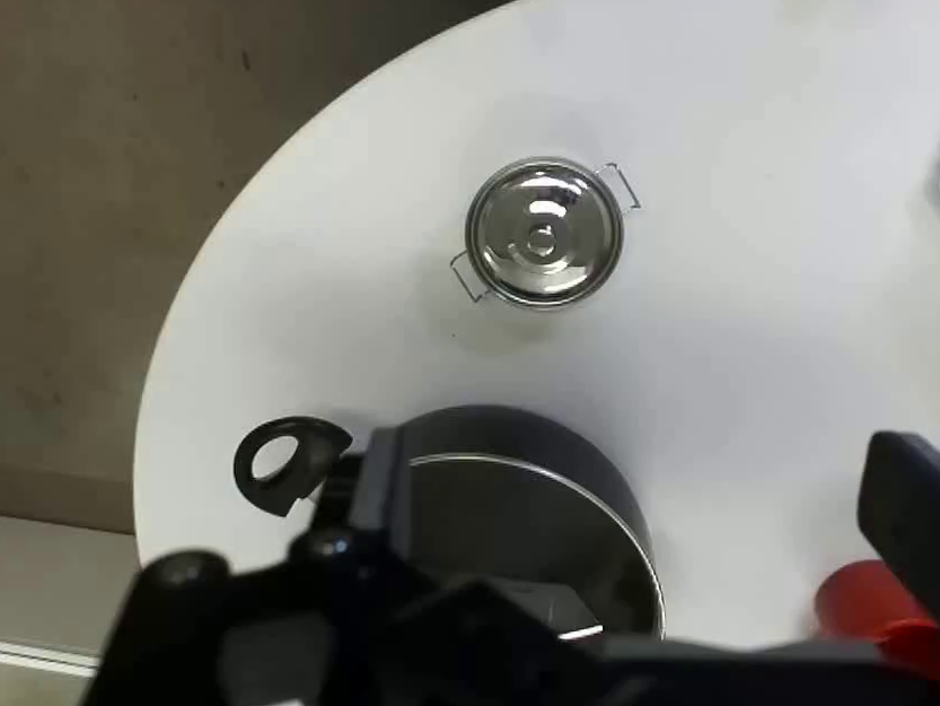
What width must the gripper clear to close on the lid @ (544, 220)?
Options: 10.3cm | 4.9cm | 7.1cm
10.3cm
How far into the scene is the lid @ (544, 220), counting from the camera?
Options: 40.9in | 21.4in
21.4in
